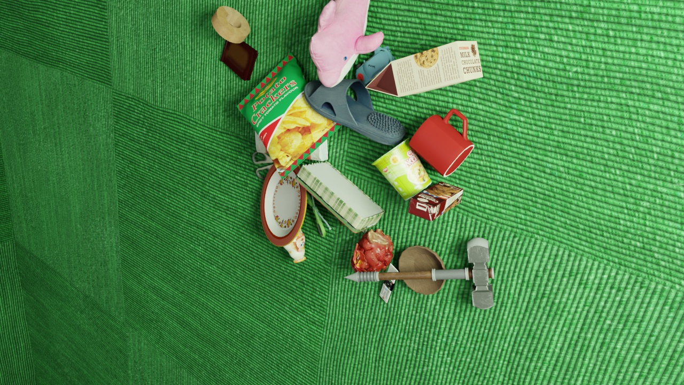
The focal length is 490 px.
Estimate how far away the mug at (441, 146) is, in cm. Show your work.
Edges: (465, 116), (425, 161)
True span: about 11.9 cm
Apparent span = sqrt((465 - 425)^2 + (161 - 116)^2) = 60 px
Distance from the camera = focal length * true span / apparent span = 490 * 11.9 / 60 = 97.2 cm
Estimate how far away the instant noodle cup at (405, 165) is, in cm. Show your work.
Edges: (389, 150), (418, 192)
True span: about 11.0 cm
Apparent span = sqrt((418 - 389)^2 + (192 - 150)^2) = 51 px
Distance from the camera = focal length * true span / apparent span = 490 * 11.0 / 51 = 105.7 cm
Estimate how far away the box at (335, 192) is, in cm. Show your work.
Edges: (304, 164), (372, 226)
True span: about 21.5 cm
Apparent span = sqrt((372 - 304)^2 + (226 - 164)^2) = 92 px
Distance from the camera = focal length * true span / apparent span = 490 * 21.5 / 92 = 114.5 cm
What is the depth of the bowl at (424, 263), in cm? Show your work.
Edges: (421, 246), (421, 293)
True span: about 10.9 cm
Apparent span = 293 - 246 = 47 px
Distance from the camera = focal length * true span / apparent span = 490 * 10.9 / 47 = 113.6 cm
